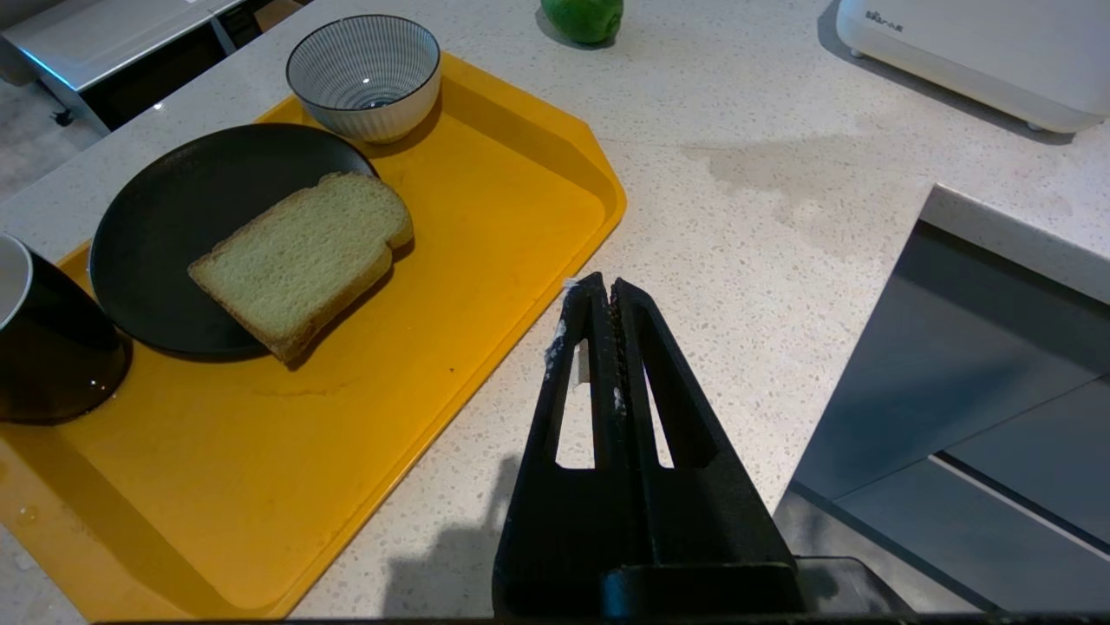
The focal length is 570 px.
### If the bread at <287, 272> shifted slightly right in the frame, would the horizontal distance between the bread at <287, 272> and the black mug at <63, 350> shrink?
no

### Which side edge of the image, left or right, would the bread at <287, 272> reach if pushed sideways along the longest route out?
right

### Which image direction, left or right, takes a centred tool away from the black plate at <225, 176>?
right

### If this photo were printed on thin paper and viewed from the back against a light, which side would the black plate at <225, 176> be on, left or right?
right

